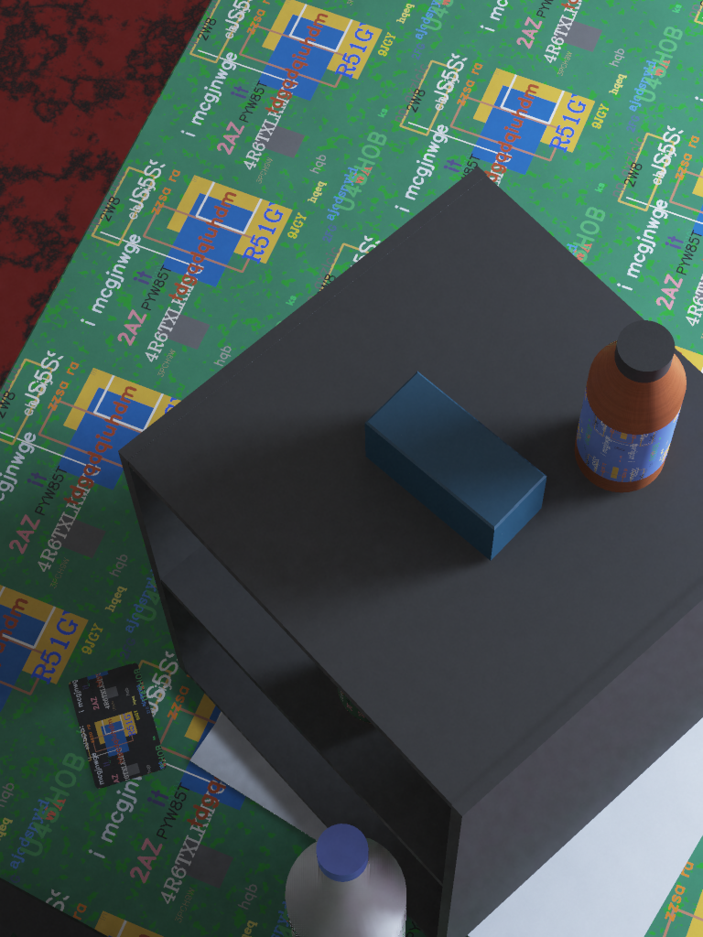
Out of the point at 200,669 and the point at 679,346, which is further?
the point at 679,346

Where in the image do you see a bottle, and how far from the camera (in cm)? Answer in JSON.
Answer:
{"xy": [630, 408], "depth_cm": 109.0}

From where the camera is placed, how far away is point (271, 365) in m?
1.216

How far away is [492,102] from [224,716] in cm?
58.2

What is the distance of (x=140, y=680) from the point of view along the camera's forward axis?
60.88 inches

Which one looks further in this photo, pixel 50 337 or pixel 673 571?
pixel 50 337

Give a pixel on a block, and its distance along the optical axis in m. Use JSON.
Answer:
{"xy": [454, 465], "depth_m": 1.136}

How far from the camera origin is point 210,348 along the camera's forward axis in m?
1.660

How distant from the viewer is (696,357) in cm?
165.0

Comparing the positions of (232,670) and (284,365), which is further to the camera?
(232,670)

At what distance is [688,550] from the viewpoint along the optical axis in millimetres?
1164

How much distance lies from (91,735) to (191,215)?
1.475 ft

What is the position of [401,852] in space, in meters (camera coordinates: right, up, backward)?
(0.036, -0.275, -1.481)

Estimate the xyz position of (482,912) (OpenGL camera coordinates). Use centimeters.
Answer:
(9.1, -30.9, -143.7)

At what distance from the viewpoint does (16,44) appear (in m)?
2.593

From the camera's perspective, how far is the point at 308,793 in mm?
1499

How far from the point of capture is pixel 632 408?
1090 millimetres

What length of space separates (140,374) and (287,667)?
394mm

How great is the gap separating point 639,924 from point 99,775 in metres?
0.404
